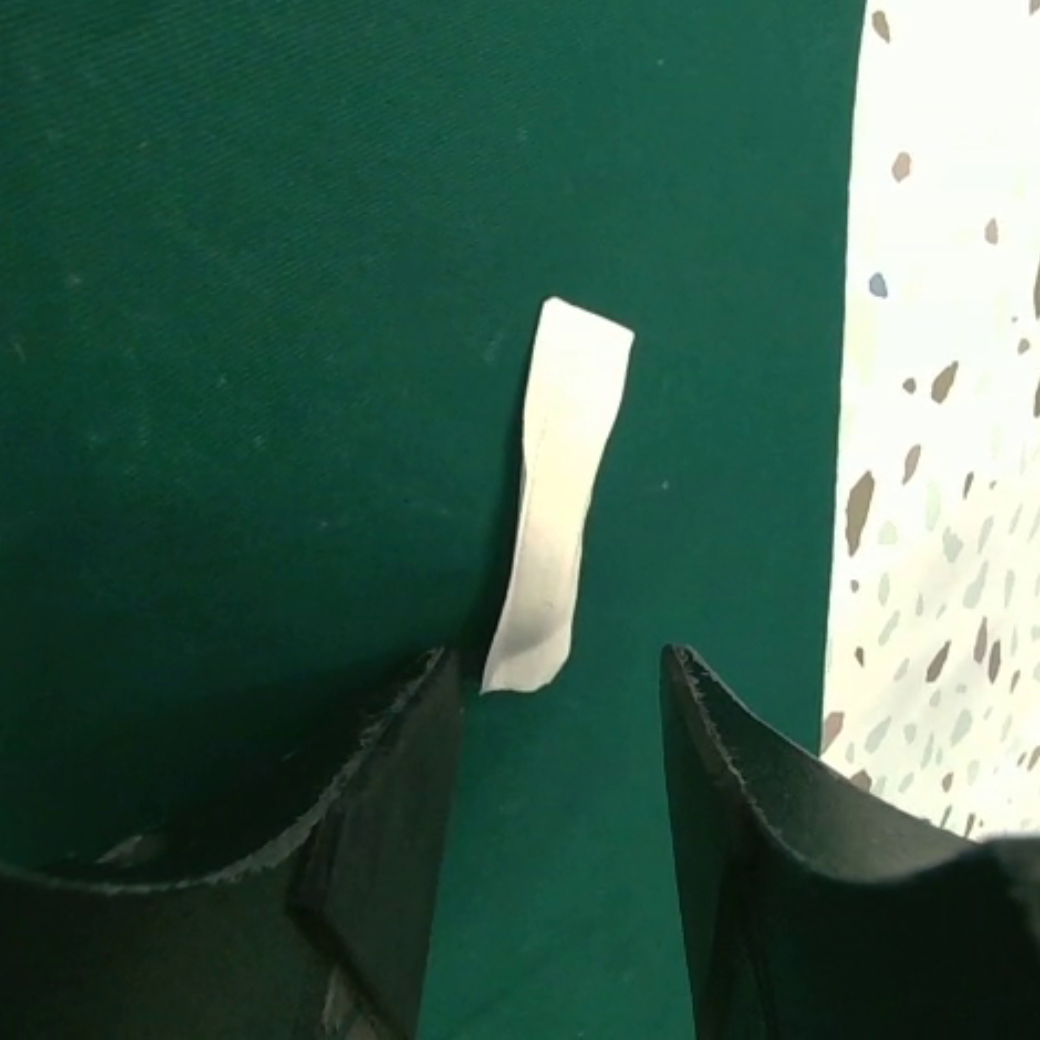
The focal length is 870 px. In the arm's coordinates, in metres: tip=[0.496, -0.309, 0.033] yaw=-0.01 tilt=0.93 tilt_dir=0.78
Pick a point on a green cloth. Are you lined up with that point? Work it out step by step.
Green cloth: pixel (233, 237)
Where the gripper would land if it went straight down: (511, 636)
Gap right in the picture ≈ -0.046 m
Gap up in the picture ≈ 0.068 m
Picture right, in the arm's axes = (cos(yaw), sin(yaw)) = (cos(-0.01), sin(-0.01)) = (1.000, -0.010)
Picture up, in the arm's axes = (-sin(yaw), cos(yaw)) = (0.010, 1.000)
Move = gap right · picture right + gap up · picture up = -0.046 · (1.000, -0.010) + 0.068 · (0.010, 1.000) = (-0.045, 0.068) m
Goal = tip + move = (0.496, -0.309) + (-0.045, 0.068) = (0.451, -0.241) m
Length of the move = √((-0.045)² + 0.068²) = 0.082 m
Lined up (within 0.02 m)? 0.082 ≥ 0.02, so no
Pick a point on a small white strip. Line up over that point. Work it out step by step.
Small white strip: pixel (583, 348)
Where the gripper would land if it went straight down: (511, 636)
Gap right in the picture ≈ 0.017 m
Gap up in the picture ≈ 0.051 m
Picture right, in the arm's axes = (cos(yaw), sin(yaw)) = (cos(-0.01), sin(-0.01)) = (1.000, -0.010)
Picture up, in the arm's axes = (-sin(yaw), cos(yaw)) = (0.010, 1.000)
Move = gap right · picture right + gap up · picture up = 0.017 · (1.000, -0.010) + 0.051 · (0.010, 1.000) = (0.018, 0.051) m
Goal = tip + move = (0.496, -0.309) + (0.018, 0.051) = (0.514, -0.258) m
Length of the move = √(0.018² + 0.051²) = 0.054 m
Lined up already (within 0.02 m)? 0.054 ≥ 0.02, so no
